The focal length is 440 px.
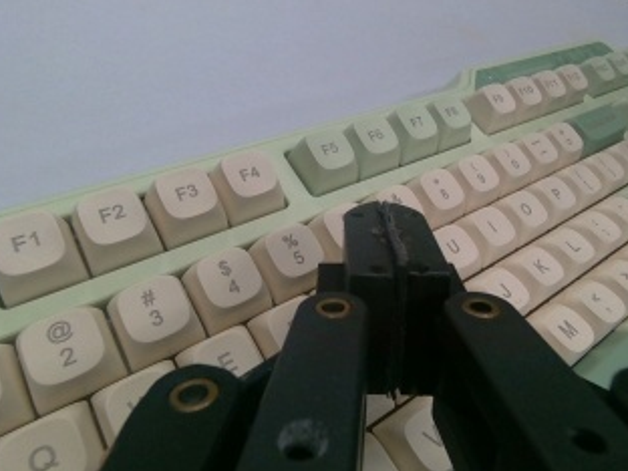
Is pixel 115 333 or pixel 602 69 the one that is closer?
pixel 115 333

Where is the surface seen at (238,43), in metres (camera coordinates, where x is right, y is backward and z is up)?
(-0.040, -0.234, 0.102)

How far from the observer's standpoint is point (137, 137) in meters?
0.181

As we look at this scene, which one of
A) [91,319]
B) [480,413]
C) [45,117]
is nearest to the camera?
[480,413]

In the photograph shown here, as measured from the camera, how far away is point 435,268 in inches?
3.03

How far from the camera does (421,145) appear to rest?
0.508 ft

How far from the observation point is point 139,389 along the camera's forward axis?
0.308 feet

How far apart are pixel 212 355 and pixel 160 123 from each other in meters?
0.123

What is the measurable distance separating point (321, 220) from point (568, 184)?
10.6cm

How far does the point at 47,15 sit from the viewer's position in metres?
0.218

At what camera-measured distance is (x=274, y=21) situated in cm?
25.4

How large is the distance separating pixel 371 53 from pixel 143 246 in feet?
0.639

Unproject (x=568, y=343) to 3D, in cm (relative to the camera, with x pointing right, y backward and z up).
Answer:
(7.2, -12.0, -3.1)

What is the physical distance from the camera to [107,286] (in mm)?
109

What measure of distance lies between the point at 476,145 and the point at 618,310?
7.7 cm

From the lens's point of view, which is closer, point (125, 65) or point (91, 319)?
point (91, 319)

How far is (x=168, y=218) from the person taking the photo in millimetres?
114

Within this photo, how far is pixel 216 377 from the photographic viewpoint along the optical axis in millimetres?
61

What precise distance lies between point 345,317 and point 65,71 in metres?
0.190

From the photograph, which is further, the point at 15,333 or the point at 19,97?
the point at 19,97

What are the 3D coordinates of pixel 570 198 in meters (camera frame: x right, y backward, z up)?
(0.096, -0.159, 0.014)

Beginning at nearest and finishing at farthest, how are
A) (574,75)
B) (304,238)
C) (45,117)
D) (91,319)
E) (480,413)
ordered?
(480,413)
(91,319)
(304,238)
(45,117)
(574,75)
